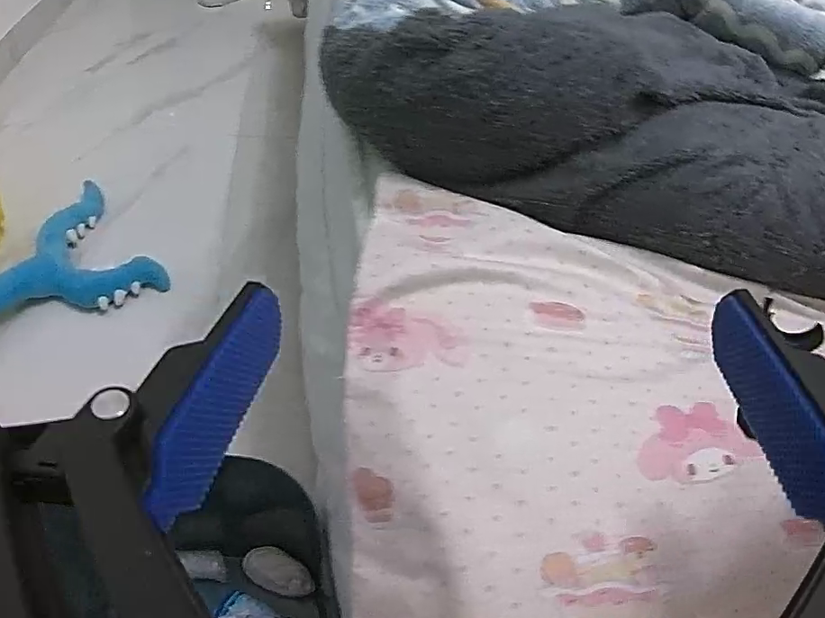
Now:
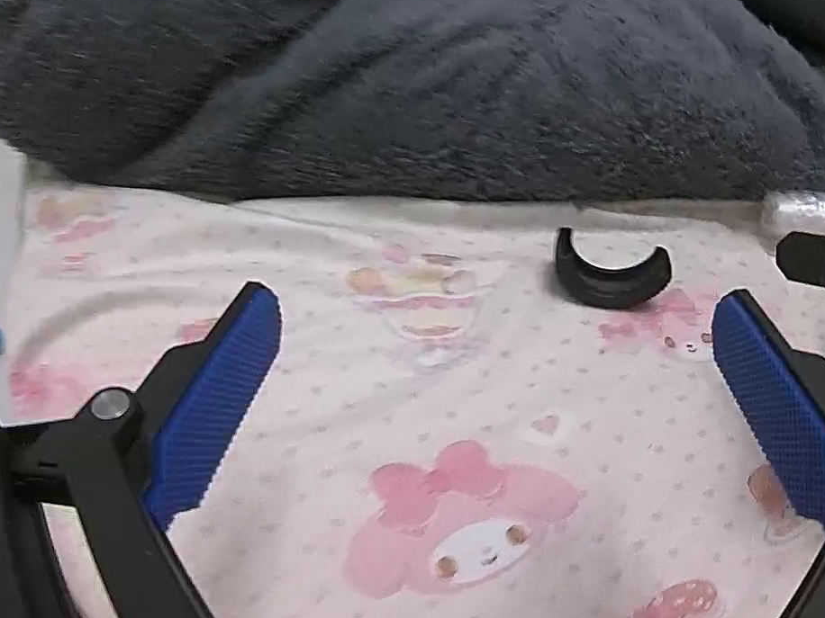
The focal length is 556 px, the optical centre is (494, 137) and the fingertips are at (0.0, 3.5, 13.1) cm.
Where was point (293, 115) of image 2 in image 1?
[624, 186]
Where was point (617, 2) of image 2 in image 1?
[820, 159]
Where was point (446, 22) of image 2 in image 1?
[722, 149]
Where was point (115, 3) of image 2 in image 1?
[527, 76]
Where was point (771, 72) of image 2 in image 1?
out of view
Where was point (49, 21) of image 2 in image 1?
[469, 69]
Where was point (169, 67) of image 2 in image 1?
[554, 131]
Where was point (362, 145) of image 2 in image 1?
[662, 217]
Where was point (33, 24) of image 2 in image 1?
[454, 66]
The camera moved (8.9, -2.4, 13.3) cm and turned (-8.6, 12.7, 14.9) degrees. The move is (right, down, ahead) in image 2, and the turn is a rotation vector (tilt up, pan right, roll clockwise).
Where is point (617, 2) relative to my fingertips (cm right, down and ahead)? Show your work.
In image 1: (820, 159)
Lens distortion: too large to triangulate
Depth ≈ 29.6 cm
Right of the camera ≈ 6.8 cm
Down from the camera ≈ -7.5 cm
From the fingertips = (right, down, depth) − fingertips = (6.8, -7.5, 29.6) − (0.0, 3.5, 13.1) = (6.8, -11.0, 16.5) cm
Between the fingers? no
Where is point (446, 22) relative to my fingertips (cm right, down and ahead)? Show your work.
In image 1: (722, 149)
Lens distortion: too large to triangulate
Depth ≈ 25.6 cm
Right of the camera = (x − centre x) × depth ÷ focal length = (446 − 494) × 25.6 ÷ 556 = -2.2 cm
Down from the camera = (y − centre y) × depth ÷ focal length = (22 − 137) × 25.6 ÷ 556 = -5.3 cm
From the fingertips = (right, down, depth) − fingertips = (-2.2, -5.3, 25.6) − (0.0, 3.5, 13.1) = (-2.2, -8.8, 12.5) cm
Between the fingers? no
